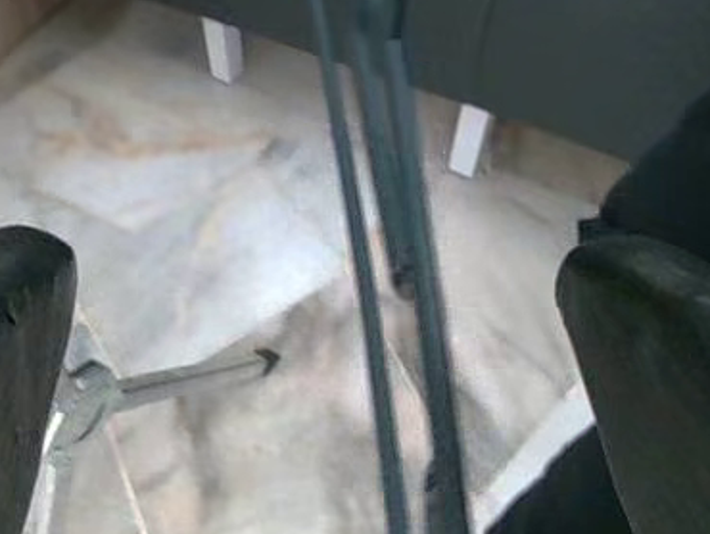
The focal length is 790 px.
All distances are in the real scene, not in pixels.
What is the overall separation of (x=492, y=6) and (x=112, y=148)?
57.6 centimetres

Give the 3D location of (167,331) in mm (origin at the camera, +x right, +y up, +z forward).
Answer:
(-224, -77, 926)

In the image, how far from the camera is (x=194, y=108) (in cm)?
110.4

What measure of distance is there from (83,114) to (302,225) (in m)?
0.382

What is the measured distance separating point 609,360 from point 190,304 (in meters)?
0.882

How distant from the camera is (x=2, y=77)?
1133 millimetres

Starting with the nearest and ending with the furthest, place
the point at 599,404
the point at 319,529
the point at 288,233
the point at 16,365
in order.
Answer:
the point at 16,365 < the point at 599,404 < the point at 319,529 < the point at 288,233

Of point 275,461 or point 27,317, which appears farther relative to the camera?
point 275,461

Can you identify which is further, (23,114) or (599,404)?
(23,114)

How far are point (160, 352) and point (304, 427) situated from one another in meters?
0.192

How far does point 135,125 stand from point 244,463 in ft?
1.688

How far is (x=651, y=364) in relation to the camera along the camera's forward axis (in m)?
0.083

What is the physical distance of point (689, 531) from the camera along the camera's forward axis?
79 millimetres

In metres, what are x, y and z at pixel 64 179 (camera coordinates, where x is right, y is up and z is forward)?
(-0.400, 0.119, 1.035)

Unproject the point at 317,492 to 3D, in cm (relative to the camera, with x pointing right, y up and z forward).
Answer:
(-4.0, -23.7, 83.8)

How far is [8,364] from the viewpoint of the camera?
0.072 meters

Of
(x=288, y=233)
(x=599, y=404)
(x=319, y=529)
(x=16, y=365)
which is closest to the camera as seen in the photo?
(x=16, y=365)

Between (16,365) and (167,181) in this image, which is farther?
(167,181)

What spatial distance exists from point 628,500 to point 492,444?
0.803 metres

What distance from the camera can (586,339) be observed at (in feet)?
0.322

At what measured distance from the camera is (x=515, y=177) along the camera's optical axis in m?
1.047

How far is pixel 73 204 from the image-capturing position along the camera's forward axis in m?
1.015

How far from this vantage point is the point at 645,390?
85mm
